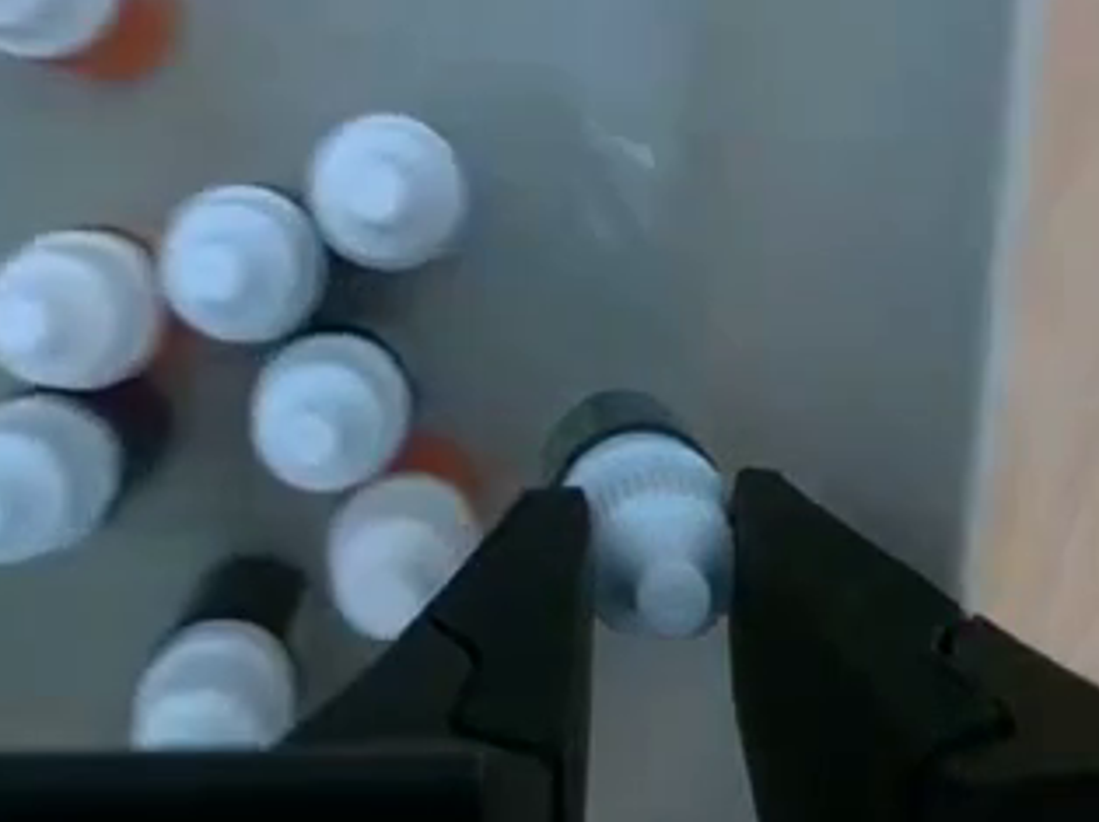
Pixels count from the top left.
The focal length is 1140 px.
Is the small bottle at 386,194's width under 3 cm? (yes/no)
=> Yes.
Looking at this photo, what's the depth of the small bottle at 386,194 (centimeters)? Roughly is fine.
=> 13
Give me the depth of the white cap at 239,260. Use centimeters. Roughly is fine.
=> 13
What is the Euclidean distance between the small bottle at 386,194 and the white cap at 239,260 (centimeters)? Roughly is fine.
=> 2
